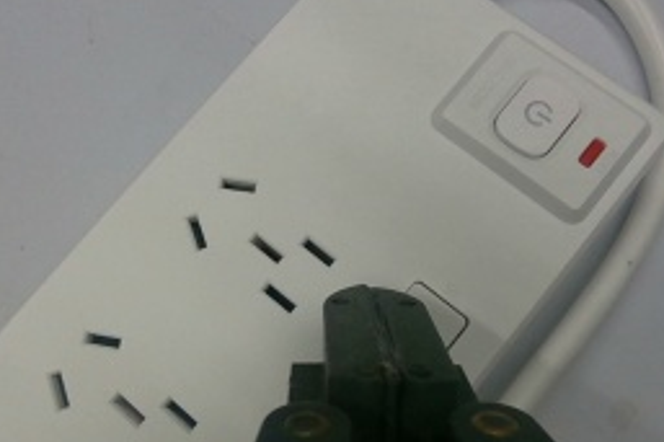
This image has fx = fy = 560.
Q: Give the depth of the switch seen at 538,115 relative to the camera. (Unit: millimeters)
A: I'd estimate 118mm.
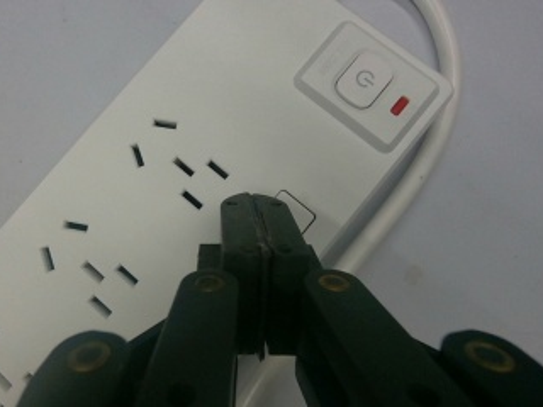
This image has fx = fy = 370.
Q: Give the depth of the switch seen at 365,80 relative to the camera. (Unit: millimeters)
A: I'd estimate 117mm.
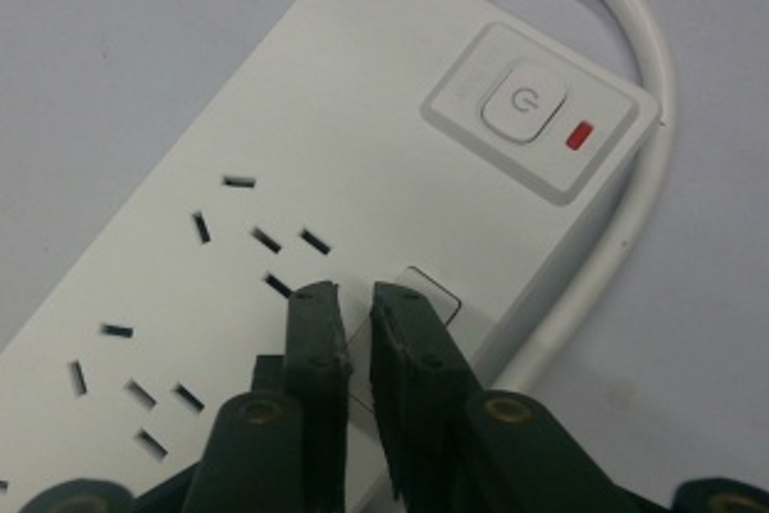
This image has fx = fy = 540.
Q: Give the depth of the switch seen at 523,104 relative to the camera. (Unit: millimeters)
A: I'd estimate 116mm.
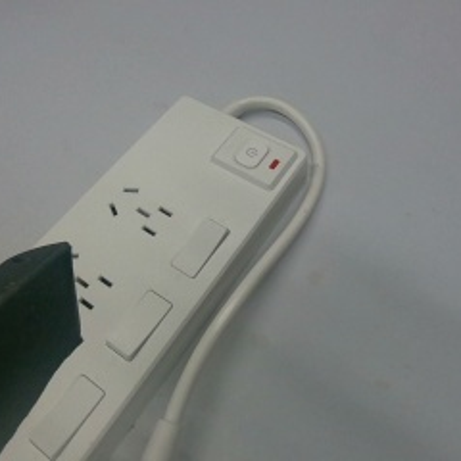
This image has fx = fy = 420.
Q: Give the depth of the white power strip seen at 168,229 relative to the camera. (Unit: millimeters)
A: I'd estimate 204mm.
